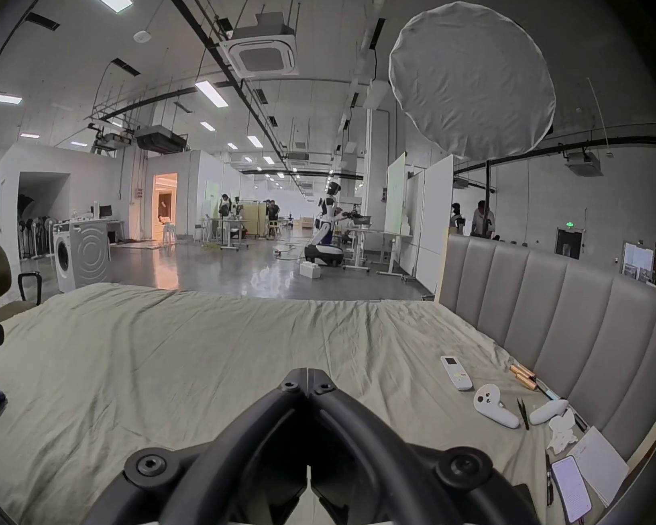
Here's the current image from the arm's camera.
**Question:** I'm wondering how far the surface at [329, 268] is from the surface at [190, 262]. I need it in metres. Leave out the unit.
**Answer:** 2.67

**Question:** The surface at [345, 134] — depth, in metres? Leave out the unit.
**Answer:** 6.77

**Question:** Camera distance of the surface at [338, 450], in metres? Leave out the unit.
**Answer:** 0.06

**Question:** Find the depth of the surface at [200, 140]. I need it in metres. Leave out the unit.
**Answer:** 6.24

